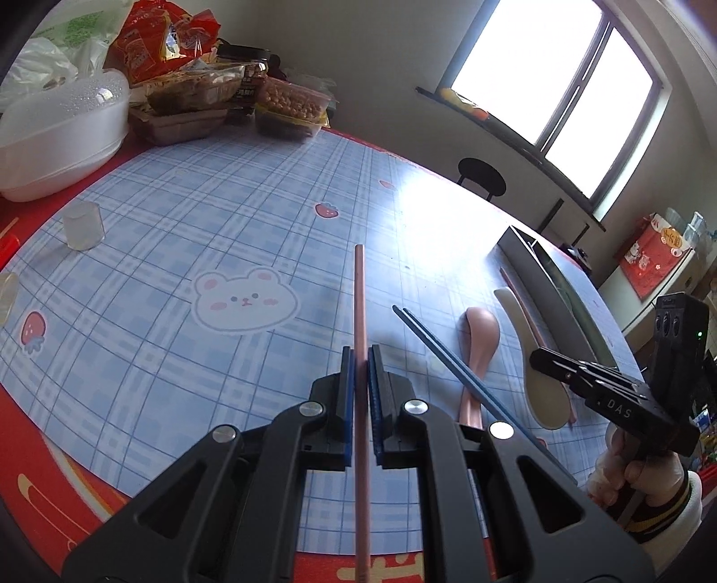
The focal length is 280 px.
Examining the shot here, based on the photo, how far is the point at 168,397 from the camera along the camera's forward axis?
0.330 feet

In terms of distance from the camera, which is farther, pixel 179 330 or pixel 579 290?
pixel 579 290

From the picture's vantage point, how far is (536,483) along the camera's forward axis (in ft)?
0.152

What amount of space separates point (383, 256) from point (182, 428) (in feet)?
0.679

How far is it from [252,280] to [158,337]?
2.84 inches

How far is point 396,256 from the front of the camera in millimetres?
257

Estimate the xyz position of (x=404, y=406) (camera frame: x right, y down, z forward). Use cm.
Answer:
(1.4, 3.6, 7.9)

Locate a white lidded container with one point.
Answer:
[58, 130]

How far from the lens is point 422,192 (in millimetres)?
434

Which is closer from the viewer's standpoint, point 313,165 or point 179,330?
point 179,330

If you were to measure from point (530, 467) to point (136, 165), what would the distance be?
36.8 cm

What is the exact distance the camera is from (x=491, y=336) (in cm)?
20.6

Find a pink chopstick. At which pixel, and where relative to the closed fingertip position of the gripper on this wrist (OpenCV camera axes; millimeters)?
(360, 287), offset (1, -35, 24)

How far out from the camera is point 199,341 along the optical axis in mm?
127

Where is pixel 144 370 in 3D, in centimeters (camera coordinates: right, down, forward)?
(-10.6, 4.1, 10.2)

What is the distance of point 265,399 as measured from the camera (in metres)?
0.123

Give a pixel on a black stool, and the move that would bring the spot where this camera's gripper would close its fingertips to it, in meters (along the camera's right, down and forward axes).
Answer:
(482, 175), offset (0.550, -0.532, 0.937)

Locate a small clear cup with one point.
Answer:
(83,224)

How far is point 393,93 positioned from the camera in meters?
0.998

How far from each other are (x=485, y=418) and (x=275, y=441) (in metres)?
0.157
